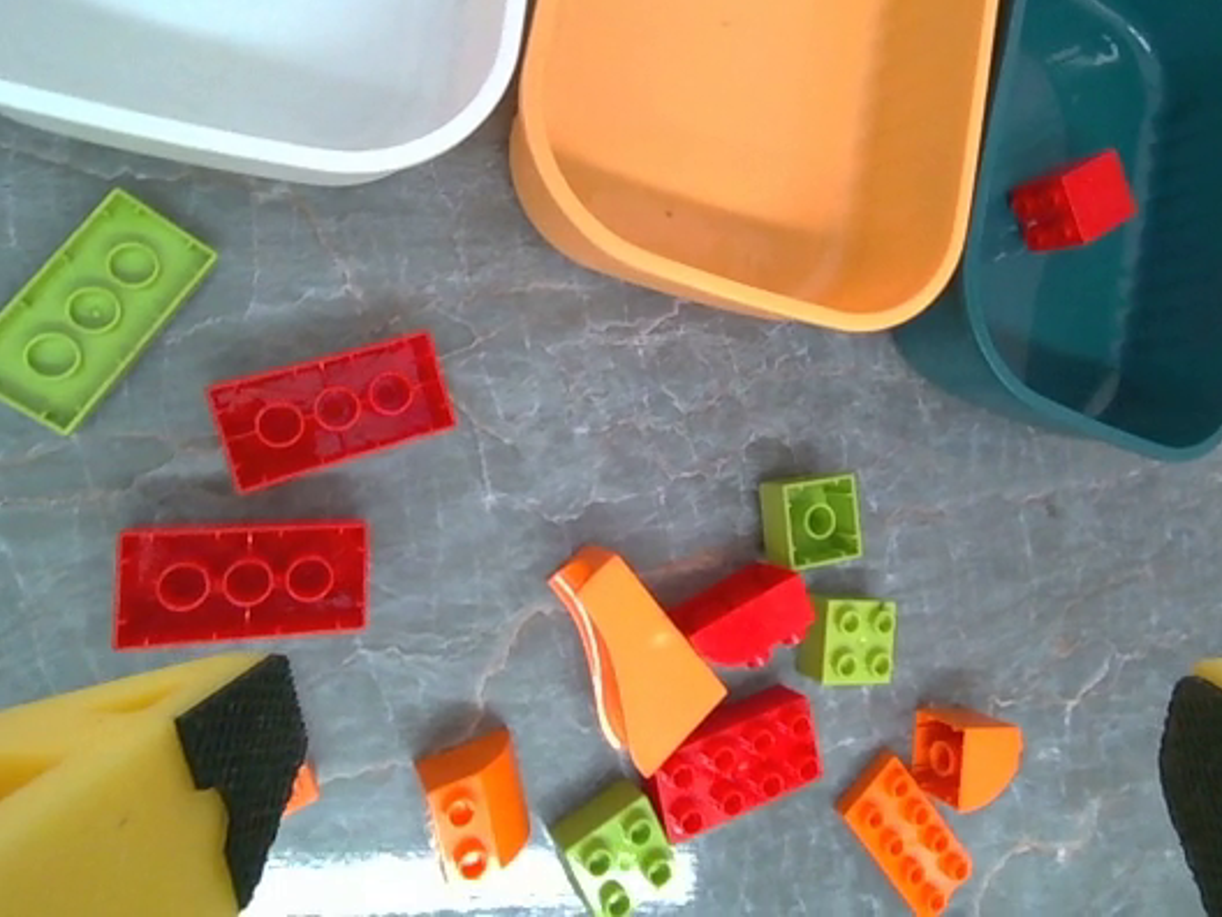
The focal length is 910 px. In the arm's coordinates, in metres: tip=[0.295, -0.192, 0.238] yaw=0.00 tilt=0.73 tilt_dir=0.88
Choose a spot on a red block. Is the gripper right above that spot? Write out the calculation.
Red block: pixel (744, 610)
Where the gripper would land: (391, 529)
Error right in the image ~ 0.111 m
Error up in the image ~ -0.031 m
Image right, in the arm's axes = (cos(yaw), sin(yaw)) = (cos(0.00), sin(0.00)) = (1.000, 0.000)
Image up, in the arm's axes = (-sin(yaw), cos(yaw)) = (0.000, 1.000)
Move = error right * image right + error up * image up = 0.111 * (1.000, 0.000) + (-0.031) * (0.000, 1.000) = (0.111, -0.031) m
Goal = tip + move = (0.295, -0.192) + (0.111, -0.031) = (0.406, -0.223) m
Length of the move = sqrt(0.111**2 + (-0.031)**2) = 0.115 m
Lined up (within 0.02 m)? 0.115 >= 0.02, so no
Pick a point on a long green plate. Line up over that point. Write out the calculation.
Long green plate: pixel (98, 311)
Where the gripper would land: (391, 529)
Error right in the image ~ -0.081 m
Error up in the image ~ 0.065 m
Image right, in the arm's axes = (cos(yaw), sin(yaw)) = (cos(0.00), sin(0.00)) = (1.000, 0.000)
Image up, in the arm's axes = (-sin(yaw), cos(yaw)) = (0.000, 1.000)
Move = error right * image right + error up * image up = -0.081 * (1.000, 0.000) + 0.065 * (0.000, 1.000) = (-0.081, 0.065) m
Goal = tip + move = (0.295, -0.192) + (-0.081, 0.065) = (0.214, -0.127) m
Length of the move = sqrt((-0.081)**2 + 0.065**2) = 0.104 m
Lined up before the move (within 0.02 m)? 0.104 >= 0.02, so no
